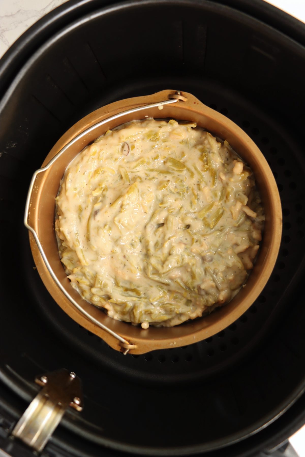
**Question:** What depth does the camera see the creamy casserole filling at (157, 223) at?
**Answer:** 35.5 cm

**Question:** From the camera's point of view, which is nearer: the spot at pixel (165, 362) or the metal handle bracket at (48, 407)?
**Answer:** the metal handle bracket at (48, 407)

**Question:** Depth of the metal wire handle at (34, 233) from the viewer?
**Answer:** 32.4 cm

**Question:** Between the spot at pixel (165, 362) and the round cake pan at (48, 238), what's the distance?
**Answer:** 14.3 cm

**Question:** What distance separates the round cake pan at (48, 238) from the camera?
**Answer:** 35.8 cm

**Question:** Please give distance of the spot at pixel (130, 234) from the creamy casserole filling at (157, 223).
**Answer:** 2.2 cm

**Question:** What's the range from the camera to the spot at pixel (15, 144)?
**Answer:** 36.9 cm

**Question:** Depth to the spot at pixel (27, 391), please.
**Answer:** 34.3 cm

